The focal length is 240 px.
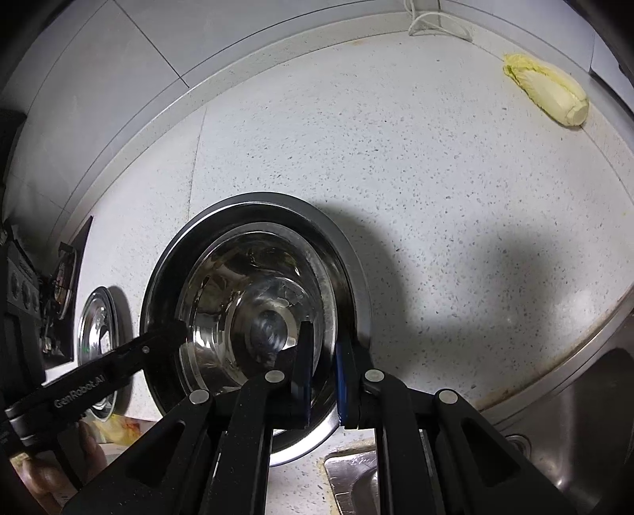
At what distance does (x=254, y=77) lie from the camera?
37.6 cm

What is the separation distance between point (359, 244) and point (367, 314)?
76 millimetres

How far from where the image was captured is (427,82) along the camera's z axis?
229mm

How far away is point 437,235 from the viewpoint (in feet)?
0.535

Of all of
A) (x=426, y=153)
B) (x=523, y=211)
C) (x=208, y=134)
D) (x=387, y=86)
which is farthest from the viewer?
(x=208, y=134)

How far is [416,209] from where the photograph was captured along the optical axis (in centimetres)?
17.5

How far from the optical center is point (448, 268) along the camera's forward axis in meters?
0.153

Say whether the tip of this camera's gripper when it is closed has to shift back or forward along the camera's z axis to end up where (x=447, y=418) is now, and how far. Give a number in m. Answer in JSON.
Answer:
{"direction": "back", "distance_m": 0.074}

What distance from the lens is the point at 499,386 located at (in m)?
0.113

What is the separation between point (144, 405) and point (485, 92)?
1.872 ft

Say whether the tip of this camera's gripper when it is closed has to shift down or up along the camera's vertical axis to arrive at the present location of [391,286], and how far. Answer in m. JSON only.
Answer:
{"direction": "up", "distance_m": 0.024}

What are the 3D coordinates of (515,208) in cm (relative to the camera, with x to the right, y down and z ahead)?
(16.4, -4.9, 14.8)

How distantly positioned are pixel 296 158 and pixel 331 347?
0.196 m

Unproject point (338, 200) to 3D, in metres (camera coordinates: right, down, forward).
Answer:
(0.018, -0.057, 0.199)

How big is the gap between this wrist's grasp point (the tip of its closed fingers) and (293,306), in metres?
0.033

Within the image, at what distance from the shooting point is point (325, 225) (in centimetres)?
13.5

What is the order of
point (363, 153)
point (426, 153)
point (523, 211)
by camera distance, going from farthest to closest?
point (363, 153) > point (426, 153) > point (523, 211)

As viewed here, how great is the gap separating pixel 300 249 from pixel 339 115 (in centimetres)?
20.0

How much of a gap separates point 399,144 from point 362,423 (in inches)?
8.92

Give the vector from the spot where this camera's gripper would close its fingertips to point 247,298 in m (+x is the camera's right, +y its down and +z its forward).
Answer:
(-0.052, -0.014, 0.039)

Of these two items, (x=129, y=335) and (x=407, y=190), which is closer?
(x=407, y=190)

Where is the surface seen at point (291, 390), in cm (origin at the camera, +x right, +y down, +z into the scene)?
(-0.9, 4.1, 7.4)

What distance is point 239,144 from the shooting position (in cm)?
28.0

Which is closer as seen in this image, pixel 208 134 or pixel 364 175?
pixel 364 175

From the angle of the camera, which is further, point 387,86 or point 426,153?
point 387,86

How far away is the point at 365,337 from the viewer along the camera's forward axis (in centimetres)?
11.1

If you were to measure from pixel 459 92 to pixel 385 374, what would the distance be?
33.1 centimetres
